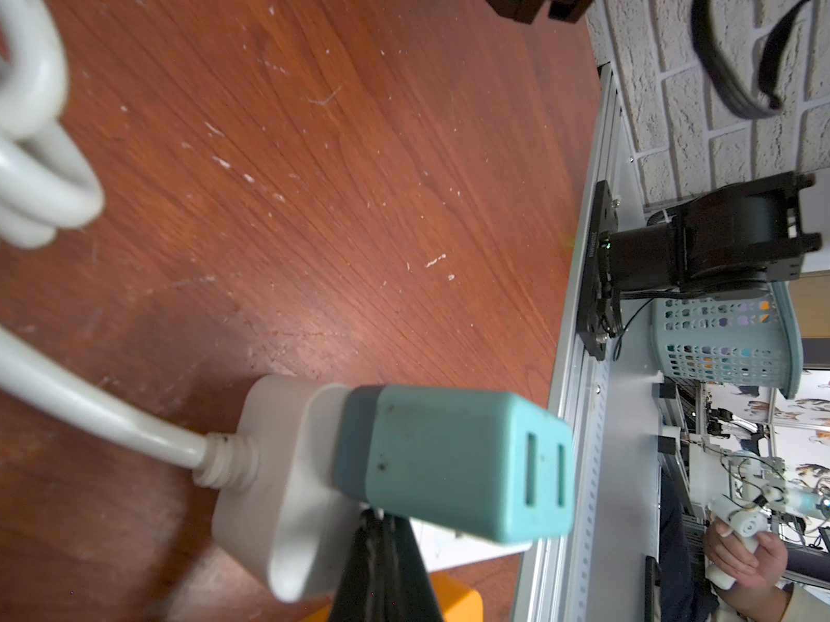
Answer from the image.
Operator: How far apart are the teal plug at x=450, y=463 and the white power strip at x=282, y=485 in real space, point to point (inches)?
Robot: Around 1.6 inches
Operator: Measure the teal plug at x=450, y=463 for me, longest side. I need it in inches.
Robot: Around 2.2 inches
